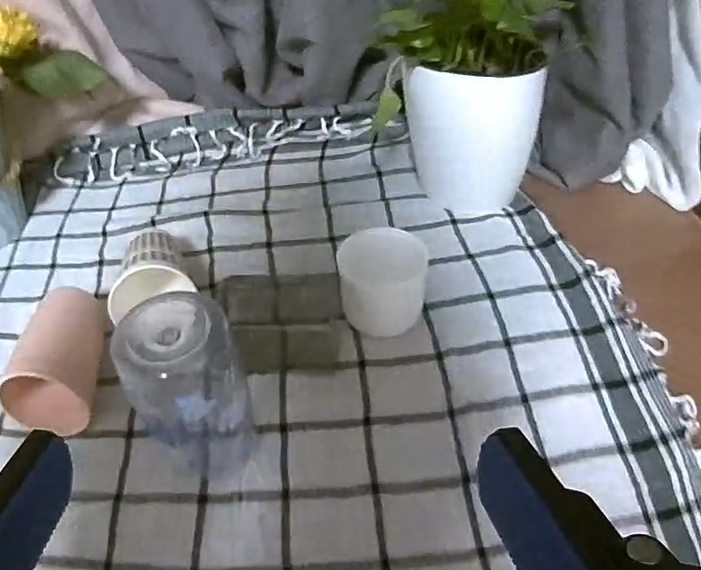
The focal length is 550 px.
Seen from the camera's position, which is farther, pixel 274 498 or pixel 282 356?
pixel 282 356

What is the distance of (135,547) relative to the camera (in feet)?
1.01

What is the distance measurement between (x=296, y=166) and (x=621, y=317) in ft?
1.31

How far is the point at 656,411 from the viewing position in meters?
0.36

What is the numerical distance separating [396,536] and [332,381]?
0.434 ft

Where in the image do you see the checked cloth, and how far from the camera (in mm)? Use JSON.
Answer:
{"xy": [354, 517], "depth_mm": 327}

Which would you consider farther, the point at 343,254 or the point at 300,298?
the point at 300,298

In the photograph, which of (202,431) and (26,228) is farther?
(26,228)

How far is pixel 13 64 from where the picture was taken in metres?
0.50

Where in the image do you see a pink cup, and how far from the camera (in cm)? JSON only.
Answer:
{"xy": [53, 373], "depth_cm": 33.7}

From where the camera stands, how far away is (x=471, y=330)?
1.444 feet

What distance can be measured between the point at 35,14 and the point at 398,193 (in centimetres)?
47.4

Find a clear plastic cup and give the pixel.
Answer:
(187,376)

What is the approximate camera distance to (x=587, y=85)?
20.65 inches

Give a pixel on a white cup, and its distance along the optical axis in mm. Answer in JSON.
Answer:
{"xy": [381, 280], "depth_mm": 396}

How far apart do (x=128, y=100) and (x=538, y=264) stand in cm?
54.5

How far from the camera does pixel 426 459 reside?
35.5cm

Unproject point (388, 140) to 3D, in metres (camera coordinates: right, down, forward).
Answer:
(0.049, -0.176, 0.659)

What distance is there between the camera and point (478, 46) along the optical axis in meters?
0.48

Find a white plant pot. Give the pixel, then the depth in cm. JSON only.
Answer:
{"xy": [475, 142], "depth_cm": 49.2}

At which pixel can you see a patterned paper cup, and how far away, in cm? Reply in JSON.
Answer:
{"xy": [151, 278], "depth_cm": 41.3}

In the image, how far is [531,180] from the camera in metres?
0.60

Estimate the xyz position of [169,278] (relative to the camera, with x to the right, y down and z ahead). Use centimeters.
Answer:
(-14.2, -0.5, 41.7)
